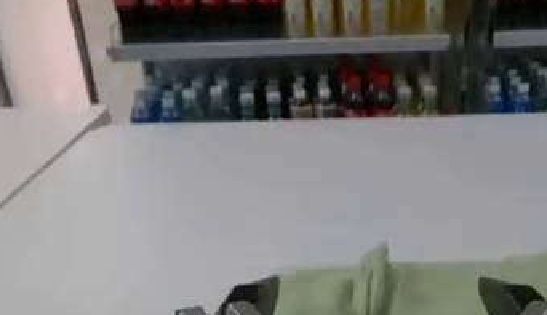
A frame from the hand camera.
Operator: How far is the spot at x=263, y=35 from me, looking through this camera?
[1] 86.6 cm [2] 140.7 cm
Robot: 2
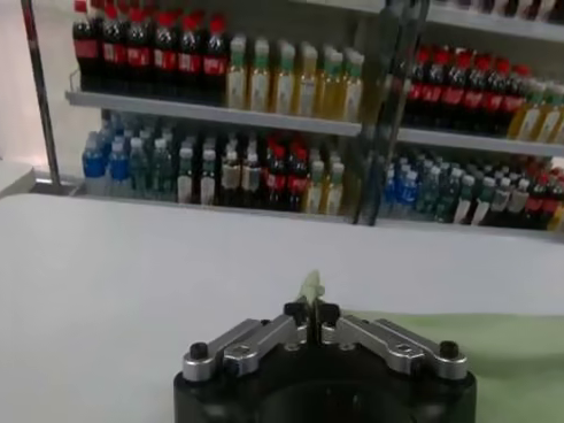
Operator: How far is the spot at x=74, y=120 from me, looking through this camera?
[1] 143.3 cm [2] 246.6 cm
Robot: 1
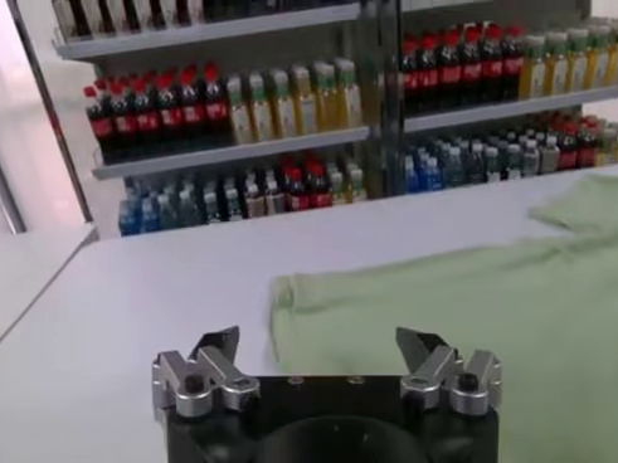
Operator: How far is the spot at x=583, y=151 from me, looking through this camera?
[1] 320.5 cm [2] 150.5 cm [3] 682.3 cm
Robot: 2
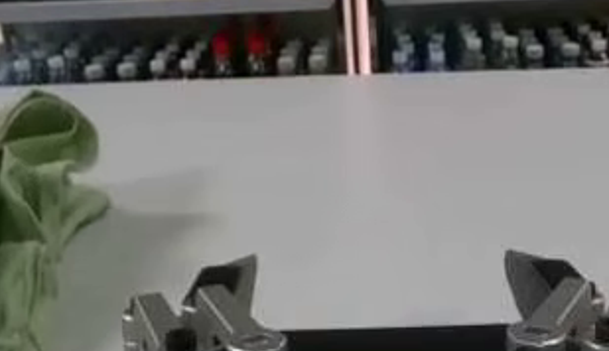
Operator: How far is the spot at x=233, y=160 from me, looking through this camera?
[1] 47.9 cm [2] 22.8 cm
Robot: 1
